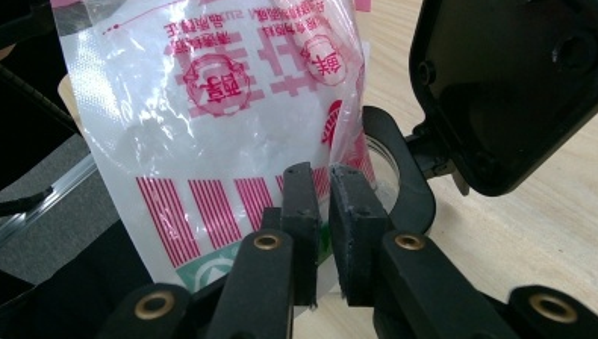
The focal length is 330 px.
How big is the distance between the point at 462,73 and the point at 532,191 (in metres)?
0.130

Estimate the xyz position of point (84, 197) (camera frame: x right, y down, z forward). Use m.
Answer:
(-0.777, 0.101, 1.165)

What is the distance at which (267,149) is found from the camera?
104mm

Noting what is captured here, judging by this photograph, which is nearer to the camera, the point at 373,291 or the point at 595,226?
the point at 373,291

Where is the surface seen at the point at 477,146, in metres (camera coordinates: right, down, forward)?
(0.064, -0.008, 0.120)

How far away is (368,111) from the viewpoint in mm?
164

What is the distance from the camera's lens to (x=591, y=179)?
0.653 ft

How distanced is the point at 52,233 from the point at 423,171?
1367mm

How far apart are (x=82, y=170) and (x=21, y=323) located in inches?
40.40

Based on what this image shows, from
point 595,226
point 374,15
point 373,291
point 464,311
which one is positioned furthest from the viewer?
point 374,15

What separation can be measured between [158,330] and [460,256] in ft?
0.631

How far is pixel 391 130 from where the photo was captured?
0.156 meters

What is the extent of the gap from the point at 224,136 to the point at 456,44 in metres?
0.088

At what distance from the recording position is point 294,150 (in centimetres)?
10.9

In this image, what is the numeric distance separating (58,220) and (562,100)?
1.429 m

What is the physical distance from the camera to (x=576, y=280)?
17.8 cm

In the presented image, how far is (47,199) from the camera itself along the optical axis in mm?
1187

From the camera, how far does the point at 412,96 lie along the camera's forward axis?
26.0 cm

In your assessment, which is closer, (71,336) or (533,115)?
(533,115)

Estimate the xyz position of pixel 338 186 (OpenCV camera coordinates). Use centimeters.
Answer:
(1.1, 0.5, 9.2)

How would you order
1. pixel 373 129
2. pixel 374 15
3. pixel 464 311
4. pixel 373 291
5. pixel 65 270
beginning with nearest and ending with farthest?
pixel 464 311
pixel 373 291
pixel 373 129
pixel 374 15
pixel 65 270

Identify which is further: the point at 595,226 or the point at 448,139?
the point at 595,226

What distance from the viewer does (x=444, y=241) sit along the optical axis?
20.5 centimetres
